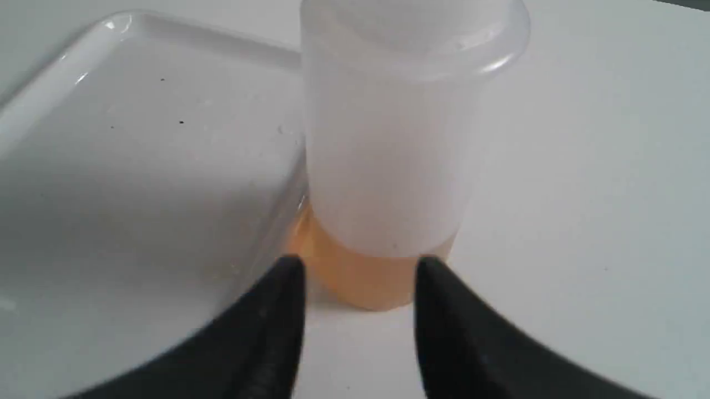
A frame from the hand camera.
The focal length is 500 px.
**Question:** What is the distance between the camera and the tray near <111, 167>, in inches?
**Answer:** About 11.5 inches.

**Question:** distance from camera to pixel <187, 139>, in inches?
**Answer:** About 12.2 inches.

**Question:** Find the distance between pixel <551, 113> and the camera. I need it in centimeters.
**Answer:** About 34.8 centimeters.

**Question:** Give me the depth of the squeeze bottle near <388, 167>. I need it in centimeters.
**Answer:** About 16.7 centimeters.

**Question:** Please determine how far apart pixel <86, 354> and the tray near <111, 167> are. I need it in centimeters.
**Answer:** About 10.8 centimeters.

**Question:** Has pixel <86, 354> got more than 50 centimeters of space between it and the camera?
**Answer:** No.

